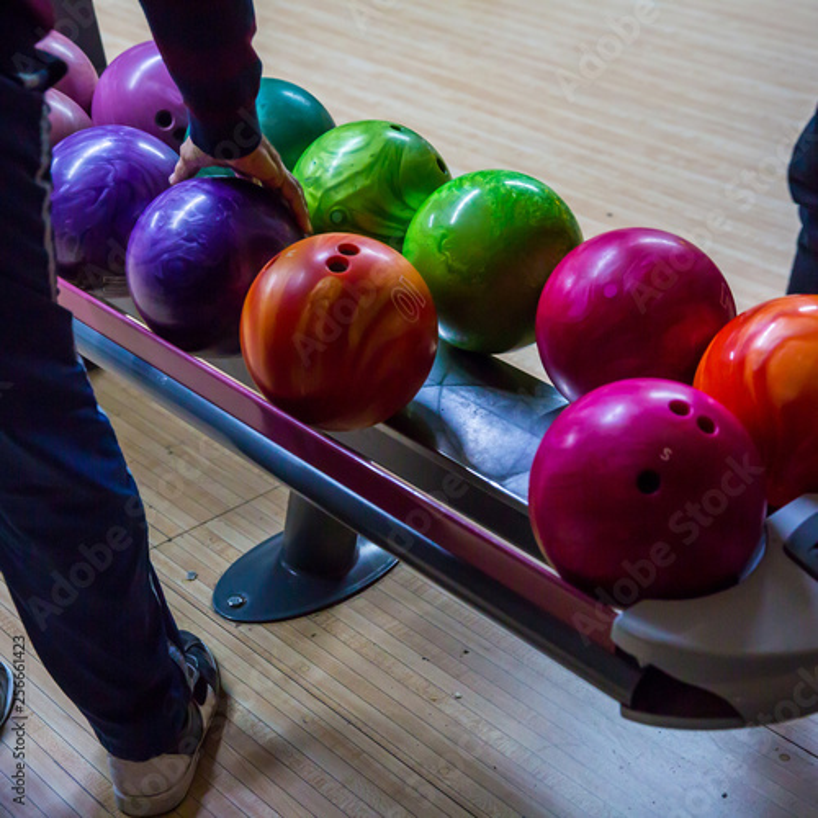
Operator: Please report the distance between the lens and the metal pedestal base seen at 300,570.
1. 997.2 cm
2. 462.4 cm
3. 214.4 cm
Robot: 3
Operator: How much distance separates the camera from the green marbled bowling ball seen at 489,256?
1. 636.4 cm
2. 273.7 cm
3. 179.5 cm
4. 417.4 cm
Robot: 3
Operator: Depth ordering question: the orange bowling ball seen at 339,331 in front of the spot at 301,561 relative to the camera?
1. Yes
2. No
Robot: 1
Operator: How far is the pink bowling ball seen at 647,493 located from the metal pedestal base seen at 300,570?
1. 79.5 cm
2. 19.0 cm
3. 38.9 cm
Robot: 1
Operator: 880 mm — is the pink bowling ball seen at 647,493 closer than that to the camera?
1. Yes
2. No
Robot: 2
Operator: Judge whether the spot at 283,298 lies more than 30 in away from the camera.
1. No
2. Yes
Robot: 2
